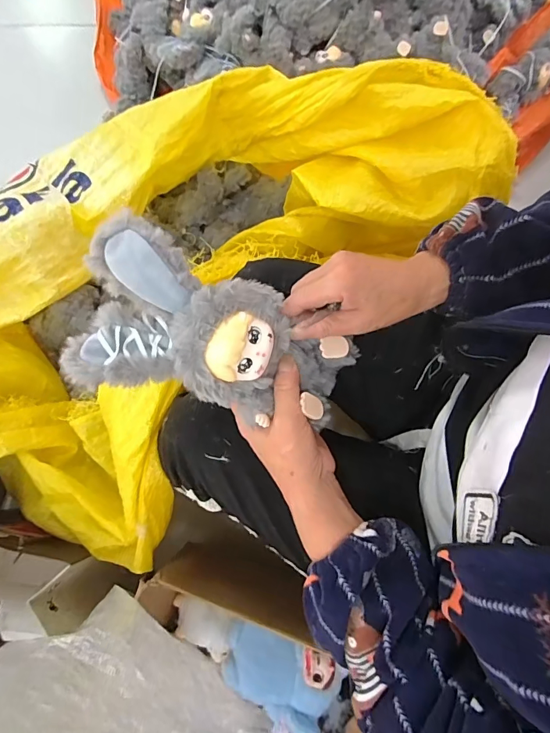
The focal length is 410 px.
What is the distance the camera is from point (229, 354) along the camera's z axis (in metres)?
0.305

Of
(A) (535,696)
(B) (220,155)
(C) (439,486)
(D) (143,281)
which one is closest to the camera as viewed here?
(A) (535,696)

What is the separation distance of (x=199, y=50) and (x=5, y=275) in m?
0.619

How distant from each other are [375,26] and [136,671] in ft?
3.373

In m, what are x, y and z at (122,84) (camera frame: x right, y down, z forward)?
(-0.361, -0.670, 0.968)

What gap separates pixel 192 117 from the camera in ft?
1.903

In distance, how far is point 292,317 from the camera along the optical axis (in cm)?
33.2

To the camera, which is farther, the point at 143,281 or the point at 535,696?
the point at 143,281

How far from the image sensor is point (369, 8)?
2.448 feet

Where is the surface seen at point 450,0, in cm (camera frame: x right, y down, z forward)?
(32.2, -67.0, 74.6)

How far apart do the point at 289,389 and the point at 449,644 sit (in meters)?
0.206

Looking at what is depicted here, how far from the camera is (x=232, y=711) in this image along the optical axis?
31.9 centimetres

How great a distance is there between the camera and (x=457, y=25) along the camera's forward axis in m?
0.771

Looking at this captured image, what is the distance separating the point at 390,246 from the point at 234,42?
52.4 cm

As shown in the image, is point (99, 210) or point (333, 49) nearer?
point (99, 210)

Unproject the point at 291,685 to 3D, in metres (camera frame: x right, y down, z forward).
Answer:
(0.025, 0.474, 0.606)

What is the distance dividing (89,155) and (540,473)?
2.344ft

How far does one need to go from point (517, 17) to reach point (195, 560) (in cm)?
120.1

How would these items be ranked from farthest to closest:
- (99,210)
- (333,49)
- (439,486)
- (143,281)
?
1. (333,49)
2. (99,210)
3. (439,486)
4. (143,281)

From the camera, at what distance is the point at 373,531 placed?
0.303 metres

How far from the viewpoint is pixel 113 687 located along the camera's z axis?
0.341m

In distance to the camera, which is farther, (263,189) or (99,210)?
(263,189)

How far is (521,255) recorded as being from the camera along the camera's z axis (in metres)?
0.311
